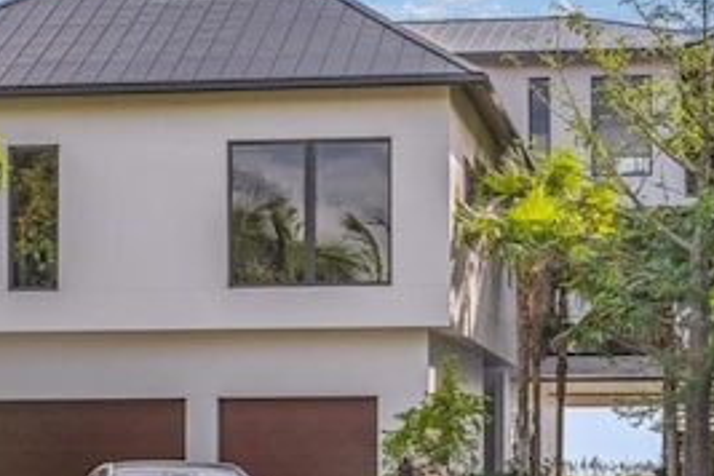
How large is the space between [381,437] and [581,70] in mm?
12603

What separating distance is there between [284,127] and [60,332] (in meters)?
4.03

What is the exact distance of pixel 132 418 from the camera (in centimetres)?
2270

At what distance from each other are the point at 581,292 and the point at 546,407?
1846cm

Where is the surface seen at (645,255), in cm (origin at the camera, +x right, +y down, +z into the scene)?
(322, 19, 1902)

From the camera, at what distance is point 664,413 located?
21.7 m

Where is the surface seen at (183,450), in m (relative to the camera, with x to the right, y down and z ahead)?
(-2.23, 2.75, 22.43)

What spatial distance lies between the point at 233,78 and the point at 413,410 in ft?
15.6

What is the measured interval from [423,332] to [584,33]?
4.46 m

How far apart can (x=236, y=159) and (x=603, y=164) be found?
4.81 metres

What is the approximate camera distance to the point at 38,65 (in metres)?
22.8

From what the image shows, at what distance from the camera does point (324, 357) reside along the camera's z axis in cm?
2211

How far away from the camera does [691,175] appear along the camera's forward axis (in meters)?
20.2

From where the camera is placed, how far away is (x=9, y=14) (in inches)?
965

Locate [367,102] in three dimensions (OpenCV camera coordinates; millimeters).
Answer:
(143, -1689, 21731)

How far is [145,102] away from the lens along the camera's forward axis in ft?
73.3

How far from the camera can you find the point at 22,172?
74.6 ft

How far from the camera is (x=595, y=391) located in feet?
132
